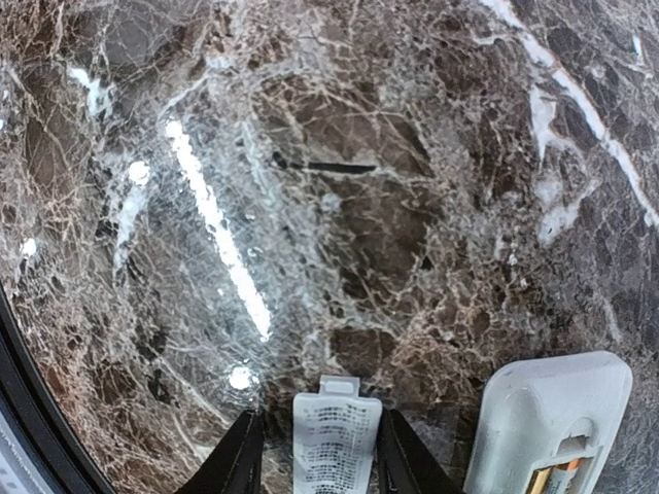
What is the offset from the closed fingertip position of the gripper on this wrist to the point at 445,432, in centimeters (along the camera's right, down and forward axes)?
(3.8, 0.5, 0.0)

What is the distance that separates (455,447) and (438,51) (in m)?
0.117

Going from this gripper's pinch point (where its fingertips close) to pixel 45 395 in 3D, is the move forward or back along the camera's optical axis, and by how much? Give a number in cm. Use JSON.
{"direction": "forward", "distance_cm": 1.8}

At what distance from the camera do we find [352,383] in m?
0.094

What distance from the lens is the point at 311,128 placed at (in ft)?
0.287

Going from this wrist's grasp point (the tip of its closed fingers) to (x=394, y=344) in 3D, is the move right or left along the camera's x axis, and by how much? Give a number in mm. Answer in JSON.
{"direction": "right", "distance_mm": 20}

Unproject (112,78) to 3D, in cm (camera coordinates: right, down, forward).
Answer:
(-6.7, -5.5, 9.2)

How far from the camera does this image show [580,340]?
0.086 metres

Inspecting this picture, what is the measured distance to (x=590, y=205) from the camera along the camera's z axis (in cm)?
8.1

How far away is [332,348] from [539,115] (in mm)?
87

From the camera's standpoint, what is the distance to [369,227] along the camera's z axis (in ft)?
0.292

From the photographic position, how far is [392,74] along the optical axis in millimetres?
84

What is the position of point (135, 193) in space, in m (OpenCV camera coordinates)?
(-0.055, -0.016, 0.095)

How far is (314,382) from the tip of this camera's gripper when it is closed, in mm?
14

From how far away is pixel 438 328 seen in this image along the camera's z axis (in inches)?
3.55

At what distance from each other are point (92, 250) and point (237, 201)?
5.5 cm

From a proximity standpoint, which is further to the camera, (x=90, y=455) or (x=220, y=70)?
(x=90, y=455)

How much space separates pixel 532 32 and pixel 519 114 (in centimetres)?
2.8

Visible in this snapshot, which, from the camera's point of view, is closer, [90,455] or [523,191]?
[523,191]

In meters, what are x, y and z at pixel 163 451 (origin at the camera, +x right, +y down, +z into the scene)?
(-0.057, 0.075, 0.106)

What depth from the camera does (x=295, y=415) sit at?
9.4cm

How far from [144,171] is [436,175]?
0.269ft

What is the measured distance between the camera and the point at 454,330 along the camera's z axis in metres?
0.090

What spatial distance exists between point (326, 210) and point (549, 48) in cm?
8.2

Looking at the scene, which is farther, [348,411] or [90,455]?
[90,455]
